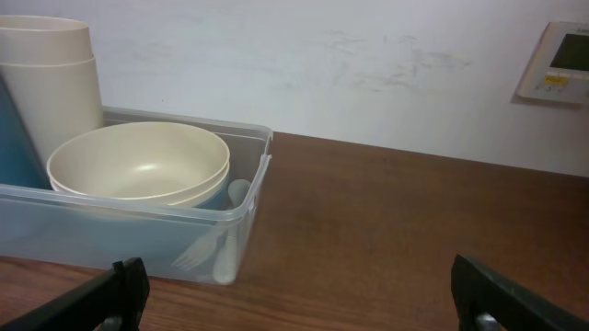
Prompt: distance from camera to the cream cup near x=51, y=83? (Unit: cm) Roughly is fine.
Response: 28

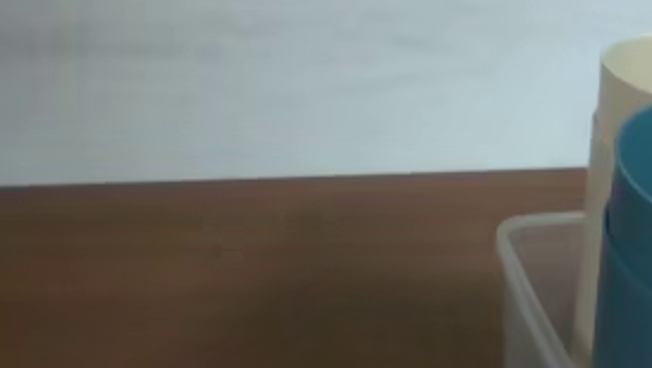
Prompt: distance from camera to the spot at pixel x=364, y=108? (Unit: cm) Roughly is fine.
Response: 65

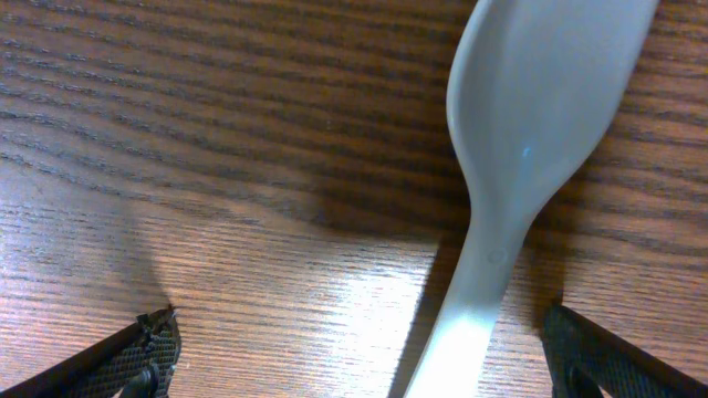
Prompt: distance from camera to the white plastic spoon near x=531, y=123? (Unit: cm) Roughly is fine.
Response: 7

